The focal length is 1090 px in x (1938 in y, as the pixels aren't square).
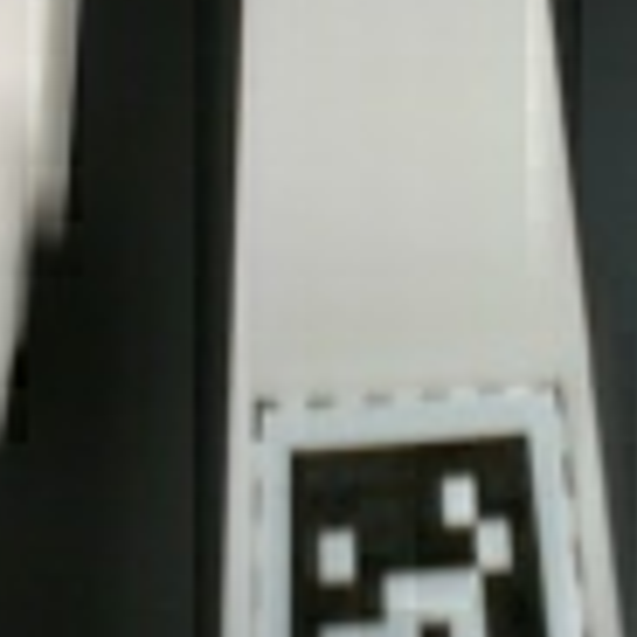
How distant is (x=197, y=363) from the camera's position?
22.2 centimetres

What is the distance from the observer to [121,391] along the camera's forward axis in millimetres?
219

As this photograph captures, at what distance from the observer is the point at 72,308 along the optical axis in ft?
0.722

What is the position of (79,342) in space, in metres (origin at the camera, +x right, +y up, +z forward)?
(-0.047, -0.003, 0.219)

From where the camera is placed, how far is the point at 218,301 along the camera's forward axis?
0.224 metres

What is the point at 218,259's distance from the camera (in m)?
0.225

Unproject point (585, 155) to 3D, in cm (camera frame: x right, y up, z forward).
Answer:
(5.8, 2.0, 23.6)

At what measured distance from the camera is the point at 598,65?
0.783ft

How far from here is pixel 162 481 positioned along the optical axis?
21.8cm

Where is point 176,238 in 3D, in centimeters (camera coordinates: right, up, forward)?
(-2.9, 0.9, 22.4)

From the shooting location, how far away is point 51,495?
215mm

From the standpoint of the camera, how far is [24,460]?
215 mm
